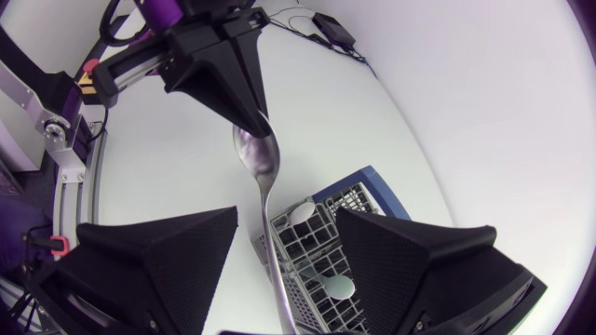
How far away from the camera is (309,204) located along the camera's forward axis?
0.701 feet

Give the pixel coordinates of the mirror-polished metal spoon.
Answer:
(259,159)

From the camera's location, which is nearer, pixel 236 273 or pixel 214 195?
pixel 236 273

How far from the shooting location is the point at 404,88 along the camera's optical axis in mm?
686

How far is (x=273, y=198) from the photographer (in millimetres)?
360

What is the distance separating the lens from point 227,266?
0.275 m

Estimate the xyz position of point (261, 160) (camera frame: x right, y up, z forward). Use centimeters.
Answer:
(-2.2, -0.3, 16.2)

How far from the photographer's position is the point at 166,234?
0.169 feet

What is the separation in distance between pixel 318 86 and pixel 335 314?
560 millimetres

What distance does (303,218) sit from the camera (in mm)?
203

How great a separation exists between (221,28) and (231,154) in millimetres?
270

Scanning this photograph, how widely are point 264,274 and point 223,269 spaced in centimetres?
6.3

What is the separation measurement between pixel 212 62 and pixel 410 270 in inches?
5.44

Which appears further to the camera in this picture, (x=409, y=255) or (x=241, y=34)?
(x=241, y=34)

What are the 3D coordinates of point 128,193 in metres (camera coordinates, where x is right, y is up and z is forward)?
(-0.259, -0.059, 0.267)

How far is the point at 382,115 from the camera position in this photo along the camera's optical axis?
25.29 inches

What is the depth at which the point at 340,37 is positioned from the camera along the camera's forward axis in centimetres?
78.8

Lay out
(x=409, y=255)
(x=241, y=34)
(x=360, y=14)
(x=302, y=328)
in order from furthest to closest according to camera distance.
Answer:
1. (x=360, y=14)
2. (x=302, y=328)
3. (x=241, y=34)
4. (x=409, y=255)
